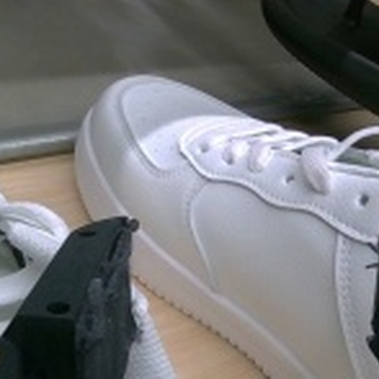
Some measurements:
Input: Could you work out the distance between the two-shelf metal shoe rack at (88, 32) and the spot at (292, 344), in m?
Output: ~0.313 m
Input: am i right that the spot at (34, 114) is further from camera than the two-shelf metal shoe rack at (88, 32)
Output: nope
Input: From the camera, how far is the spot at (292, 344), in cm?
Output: ~20.5 cm
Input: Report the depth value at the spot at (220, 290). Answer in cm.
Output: ~22.8 cm
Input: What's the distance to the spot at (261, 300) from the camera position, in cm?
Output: ~21.0 cm
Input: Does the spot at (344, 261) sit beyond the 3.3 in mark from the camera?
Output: yep
